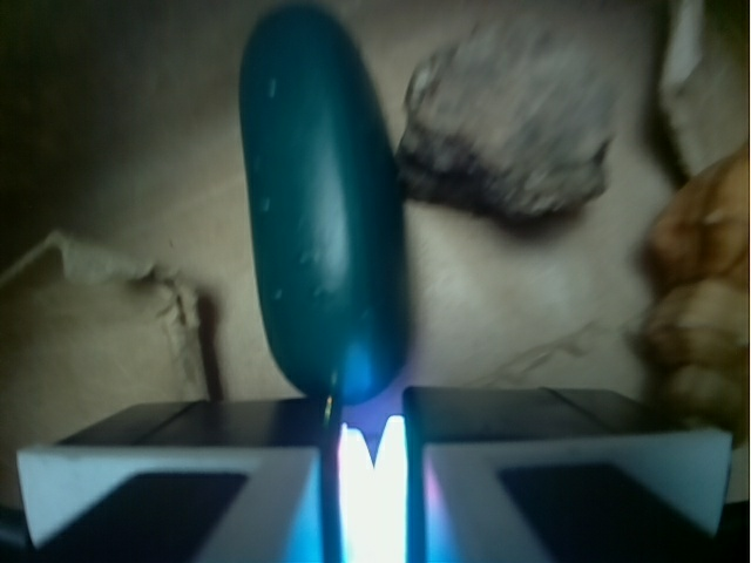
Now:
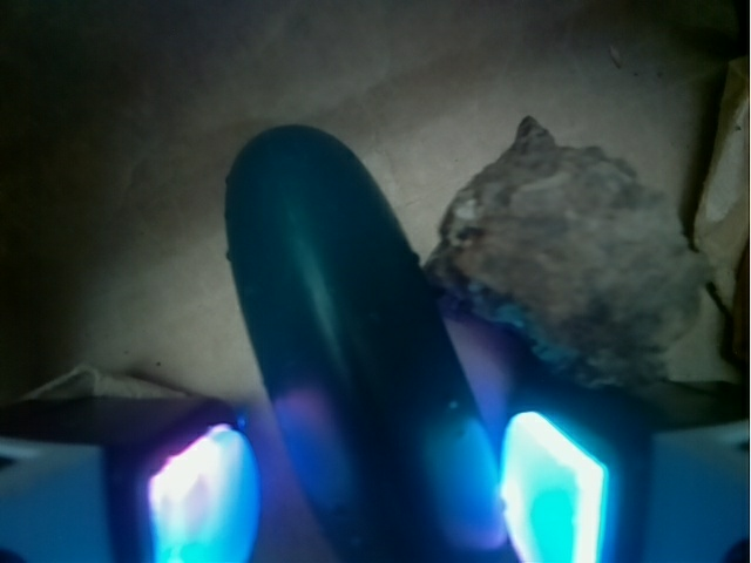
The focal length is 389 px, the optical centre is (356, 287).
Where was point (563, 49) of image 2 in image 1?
out of view
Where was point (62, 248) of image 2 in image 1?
[94, 150]
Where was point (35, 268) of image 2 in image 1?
[69, 168]
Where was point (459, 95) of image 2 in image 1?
[429, 25]
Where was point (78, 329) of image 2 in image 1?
[103, 218]
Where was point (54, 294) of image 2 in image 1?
[84, 190]
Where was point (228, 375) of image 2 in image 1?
[231, 252]
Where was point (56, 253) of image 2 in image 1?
[88, 155]
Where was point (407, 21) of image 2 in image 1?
out of view
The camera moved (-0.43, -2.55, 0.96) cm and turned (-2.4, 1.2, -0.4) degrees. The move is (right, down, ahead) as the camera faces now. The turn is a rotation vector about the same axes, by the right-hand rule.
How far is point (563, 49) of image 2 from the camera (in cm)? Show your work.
Same point in image 1: out of view, so can't triangulate
Depth by eye ≈ 7.2 cm
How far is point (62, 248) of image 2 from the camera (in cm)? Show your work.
Same point in image 1: (94, 150)
Lens distortion: too large to triangulate
Depth by eye ≈ 6.6 cm
